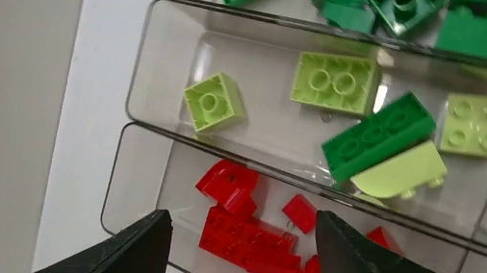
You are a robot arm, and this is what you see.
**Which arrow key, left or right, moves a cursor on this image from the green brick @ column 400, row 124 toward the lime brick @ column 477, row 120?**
right

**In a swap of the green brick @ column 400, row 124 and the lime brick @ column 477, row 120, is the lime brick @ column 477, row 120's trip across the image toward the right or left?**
left

